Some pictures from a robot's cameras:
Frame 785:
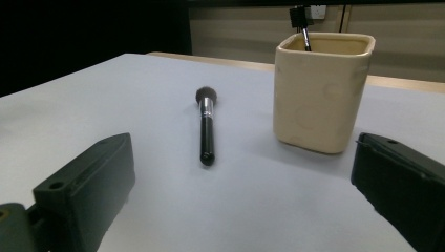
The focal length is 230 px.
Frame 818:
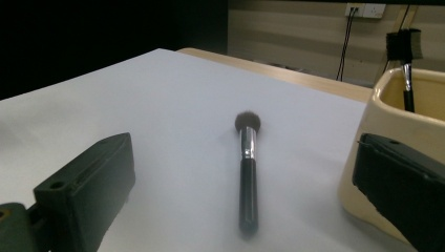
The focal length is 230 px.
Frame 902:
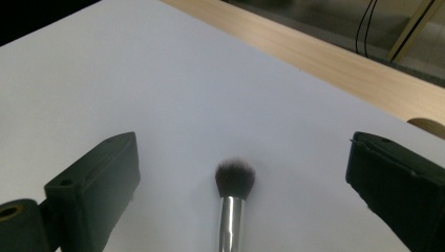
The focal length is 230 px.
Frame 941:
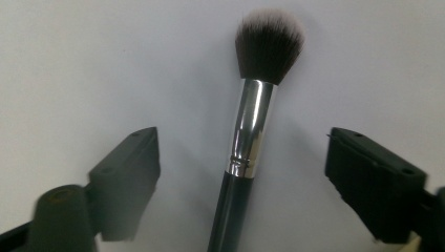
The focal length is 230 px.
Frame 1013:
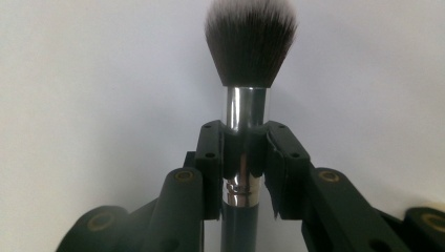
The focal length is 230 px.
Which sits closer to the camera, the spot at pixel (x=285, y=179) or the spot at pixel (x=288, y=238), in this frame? spot at pixel (x=285, y=179)
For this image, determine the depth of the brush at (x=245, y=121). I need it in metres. 0.076
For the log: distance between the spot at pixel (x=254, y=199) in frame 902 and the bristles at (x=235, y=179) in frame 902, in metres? 0.031
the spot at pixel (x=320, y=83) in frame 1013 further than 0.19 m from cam No.
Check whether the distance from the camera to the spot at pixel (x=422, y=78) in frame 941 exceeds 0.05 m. Yes.
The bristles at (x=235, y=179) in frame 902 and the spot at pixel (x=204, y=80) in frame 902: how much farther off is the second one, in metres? 0.104
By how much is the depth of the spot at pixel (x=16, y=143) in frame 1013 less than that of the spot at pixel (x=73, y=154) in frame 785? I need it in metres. 0.126
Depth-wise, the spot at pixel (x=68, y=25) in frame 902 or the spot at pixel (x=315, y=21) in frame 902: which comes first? spot at pixel (x=68, y=25) in frame 902
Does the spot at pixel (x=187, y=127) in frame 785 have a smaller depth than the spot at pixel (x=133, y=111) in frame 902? No.
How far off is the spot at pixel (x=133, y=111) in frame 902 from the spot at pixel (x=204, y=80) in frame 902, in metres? 0.092
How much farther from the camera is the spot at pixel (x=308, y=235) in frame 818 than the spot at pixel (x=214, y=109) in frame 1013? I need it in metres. 0.034
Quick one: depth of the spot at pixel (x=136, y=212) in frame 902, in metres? 0.195
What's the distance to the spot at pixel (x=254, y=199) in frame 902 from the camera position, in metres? 0.196
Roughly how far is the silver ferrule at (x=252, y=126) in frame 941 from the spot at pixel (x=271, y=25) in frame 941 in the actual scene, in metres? 0.048
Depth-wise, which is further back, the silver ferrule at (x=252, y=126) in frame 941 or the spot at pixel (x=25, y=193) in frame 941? spot at pixel (x=25, y=193) in frame 941
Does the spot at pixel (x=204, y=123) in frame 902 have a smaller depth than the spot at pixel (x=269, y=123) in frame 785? Yes.
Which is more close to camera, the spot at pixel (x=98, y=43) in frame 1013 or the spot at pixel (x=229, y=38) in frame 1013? spot at pixel (x=229, y=38) in frame 1013
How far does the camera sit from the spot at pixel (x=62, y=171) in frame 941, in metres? 0.146
